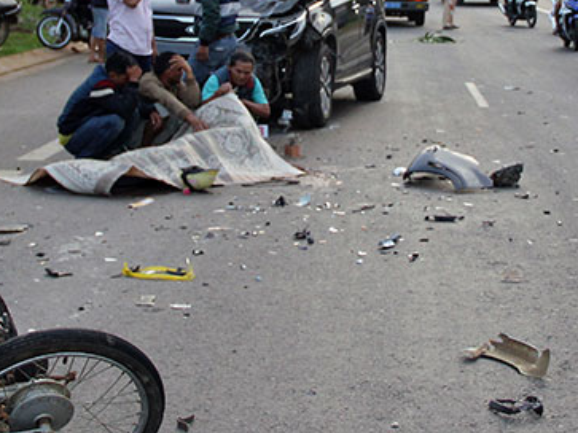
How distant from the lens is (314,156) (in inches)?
443

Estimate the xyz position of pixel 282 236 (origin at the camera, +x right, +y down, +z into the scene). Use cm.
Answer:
(-4, 12, 830)

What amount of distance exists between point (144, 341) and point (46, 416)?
1861 millimetres

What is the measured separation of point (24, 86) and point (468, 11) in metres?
19.6

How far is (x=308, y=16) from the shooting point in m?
12.4

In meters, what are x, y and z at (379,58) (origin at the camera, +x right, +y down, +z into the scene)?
(1.07, -1.86, 15.16)

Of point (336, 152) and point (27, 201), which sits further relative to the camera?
point (336, 152)

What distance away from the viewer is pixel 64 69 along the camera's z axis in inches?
750

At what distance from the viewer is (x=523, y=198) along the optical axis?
9.41 meters

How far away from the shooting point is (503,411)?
5.15 m

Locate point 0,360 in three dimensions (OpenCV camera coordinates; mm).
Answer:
(-897, 446, 4129)

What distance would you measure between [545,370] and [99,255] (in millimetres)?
3139

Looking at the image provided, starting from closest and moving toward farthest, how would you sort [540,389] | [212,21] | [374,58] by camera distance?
[540,389]
[212,21]
[374,58]

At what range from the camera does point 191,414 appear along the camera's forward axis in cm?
517

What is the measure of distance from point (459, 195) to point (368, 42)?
5.24 m

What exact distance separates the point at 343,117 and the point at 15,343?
9866mm

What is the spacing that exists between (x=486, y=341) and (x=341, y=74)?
7651 mm

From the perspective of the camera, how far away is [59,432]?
4.33 m

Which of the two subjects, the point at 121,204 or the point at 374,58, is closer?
the point at 121,204

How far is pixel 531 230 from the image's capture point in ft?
27.7

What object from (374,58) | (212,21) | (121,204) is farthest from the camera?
(374,58)

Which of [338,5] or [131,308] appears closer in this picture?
[131,308]

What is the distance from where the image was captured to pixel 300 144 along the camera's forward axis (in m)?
11.7
